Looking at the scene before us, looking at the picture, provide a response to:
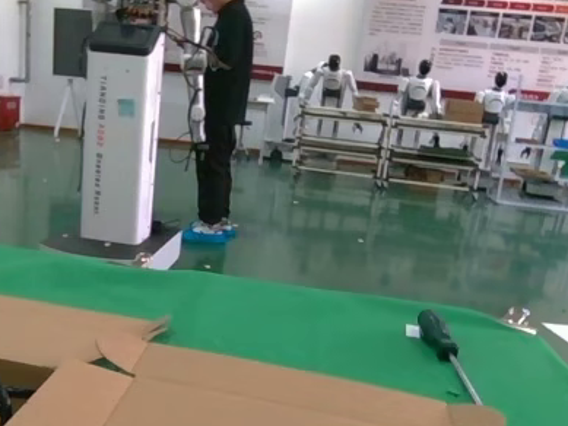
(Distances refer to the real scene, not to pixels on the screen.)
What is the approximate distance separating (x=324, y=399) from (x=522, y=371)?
12.68 inches

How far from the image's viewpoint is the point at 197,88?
2808 millimetres

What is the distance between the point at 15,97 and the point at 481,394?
694.8 centimetres

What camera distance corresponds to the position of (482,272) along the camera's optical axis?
146.44 inches

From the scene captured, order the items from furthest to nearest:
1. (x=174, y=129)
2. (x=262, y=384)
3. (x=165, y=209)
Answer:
(x=174, y=129) > (x=165, y=209) > (x=262, y=384)

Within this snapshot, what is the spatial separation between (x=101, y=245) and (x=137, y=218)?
0.667 ft

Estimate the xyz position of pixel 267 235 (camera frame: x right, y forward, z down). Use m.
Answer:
(-0.115, 3.846, 0.155)

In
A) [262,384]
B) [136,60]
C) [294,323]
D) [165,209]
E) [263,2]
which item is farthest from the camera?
[263,2]

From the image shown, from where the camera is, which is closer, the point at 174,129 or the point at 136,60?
the point at 136,60

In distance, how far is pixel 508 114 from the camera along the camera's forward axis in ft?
19.345

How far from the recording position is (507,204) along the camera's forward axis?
5930 millimetres

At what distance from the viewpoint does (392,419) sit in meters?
0.421

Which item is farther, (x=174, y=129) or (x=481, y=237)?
(x=174, y=129)

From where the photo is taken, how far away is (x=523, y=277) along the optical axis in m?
3.692

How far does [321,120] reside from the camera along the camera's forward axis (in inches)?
241.45

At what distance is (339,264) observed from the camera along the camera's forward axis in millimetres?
3467

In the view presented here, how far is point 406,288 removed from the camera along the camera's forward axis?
10.600 feet

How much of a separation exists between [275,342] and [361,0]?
20.245 feet

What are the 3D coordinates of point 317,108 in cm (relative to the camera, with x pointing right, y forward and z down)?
(32.5, 605.7, -106.2)

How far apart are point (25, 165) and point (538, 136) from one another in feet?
16.364

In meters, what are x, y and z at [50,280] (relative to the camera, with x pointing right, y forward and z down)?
(-0.305, 0.715, 0.088)

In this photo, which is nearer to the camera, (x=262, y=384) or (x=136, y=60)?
(x=262, y=384)

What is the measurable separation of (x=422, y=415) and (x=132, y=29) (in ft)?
7.929
